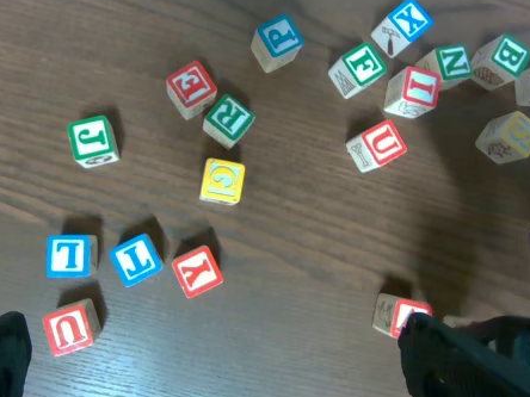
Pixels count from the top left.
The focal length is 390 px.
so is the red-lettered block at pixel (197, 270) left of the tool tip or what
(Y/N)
Y.
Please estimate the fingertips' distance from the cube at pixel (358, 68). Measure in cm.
Around 28.3 cm.
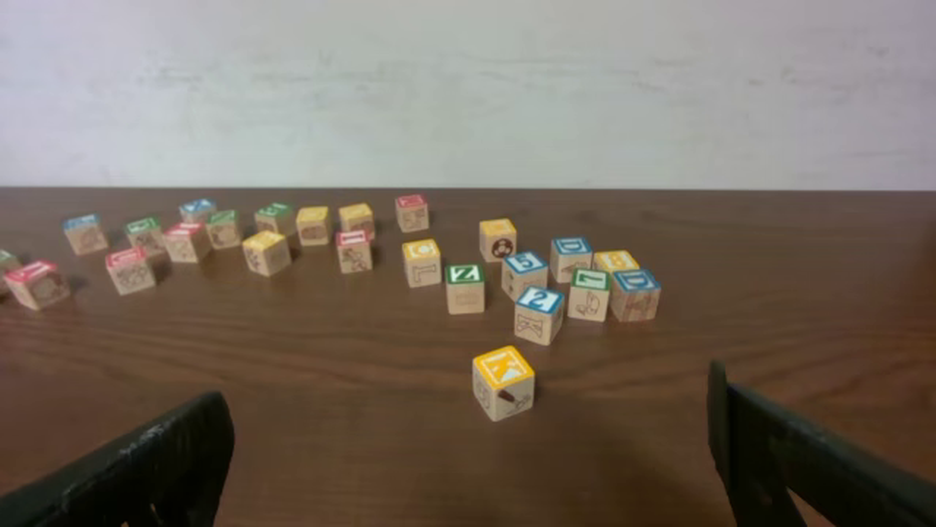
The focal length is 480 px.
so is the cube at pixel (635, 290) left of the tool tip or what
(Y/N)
N.
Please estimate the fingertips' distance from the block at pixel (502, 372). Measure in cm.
Around 20.5 cm.
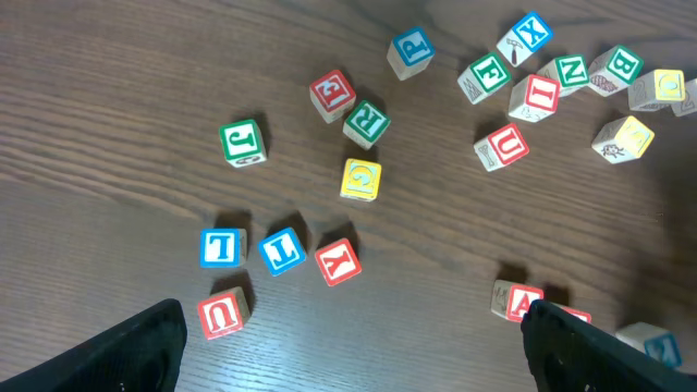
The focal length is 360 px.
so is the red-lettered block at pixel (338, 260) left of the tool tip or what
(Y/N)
Y.
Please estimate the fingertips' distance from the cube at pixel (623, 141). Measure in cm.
Around 34.1 cm.
